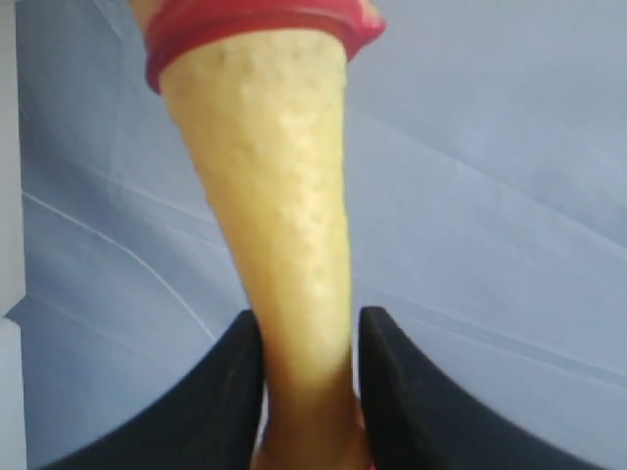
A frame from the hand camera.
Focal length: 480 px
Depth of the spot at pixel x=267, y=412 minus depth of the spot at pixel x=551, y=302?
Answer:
-36.7 cm
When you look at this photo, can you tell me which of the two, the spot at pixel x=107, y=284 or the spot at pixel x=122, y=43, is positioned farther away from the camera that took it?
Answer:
The spot at pixel x=107, y=284
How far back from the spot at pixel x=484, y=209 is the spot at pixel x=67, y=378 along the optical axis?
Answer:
39.8 cm
